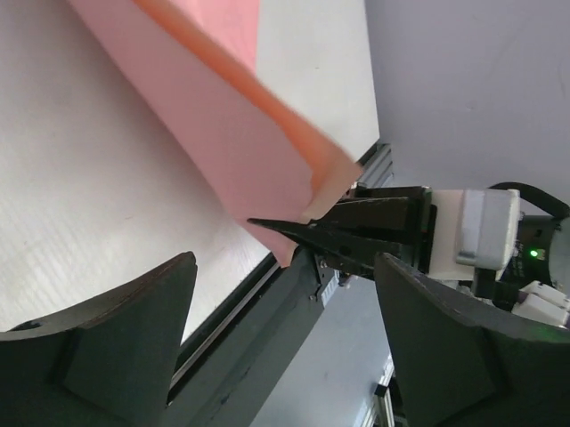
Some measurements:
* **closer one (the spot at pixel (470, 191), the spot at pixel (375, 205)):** the spot at pixel (470, 191)
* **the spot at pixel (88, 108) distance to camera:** 0.242 metres
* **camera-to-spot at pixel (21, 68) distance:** 0.208 metres
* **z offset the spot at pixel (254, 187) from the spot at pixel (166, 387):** 0.132 metres
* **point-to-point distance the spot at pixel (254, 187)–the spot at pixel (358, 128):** 0.449 metres
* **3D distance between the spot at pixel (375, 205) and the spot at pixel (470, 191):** 0.068 metres
